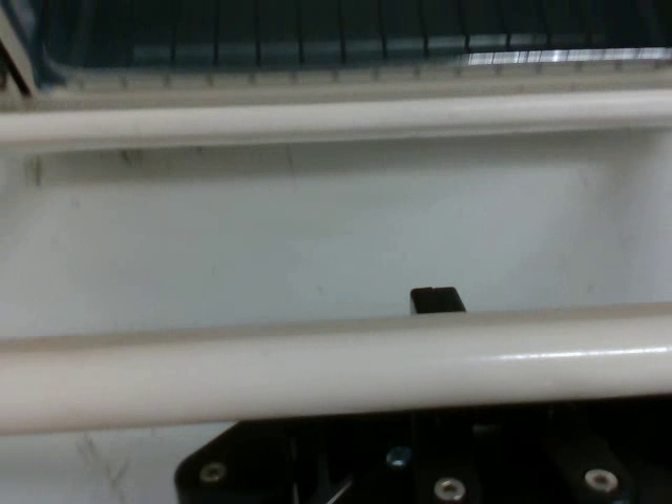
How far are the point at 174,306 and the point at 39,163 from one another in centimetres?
11.5

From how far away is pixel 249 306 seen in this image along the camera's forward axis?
1.079ft

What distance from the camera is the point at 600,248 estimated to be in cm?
34.6

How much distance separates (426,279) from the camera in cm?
33.6

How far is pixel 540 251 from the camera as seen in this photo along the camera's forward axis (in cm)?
34.4

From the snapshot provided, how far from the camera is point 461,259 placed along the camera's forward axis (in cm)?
34.0

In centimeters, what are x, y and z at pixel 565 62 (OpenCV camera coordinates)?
(11.7, -9.7, 32.8)

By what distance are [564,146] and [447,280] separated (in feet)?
0.357

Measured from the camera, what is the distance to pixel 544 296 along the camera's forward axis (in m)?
0.335

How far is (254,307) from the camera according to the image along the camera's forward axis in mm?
329

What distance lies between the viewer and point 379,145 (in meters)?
0.360

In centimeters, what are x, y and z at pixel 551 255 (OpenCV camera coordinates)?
(11.6, 0.2, 34.3)

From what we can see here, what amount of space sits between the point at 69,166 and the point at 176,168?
0.193ft
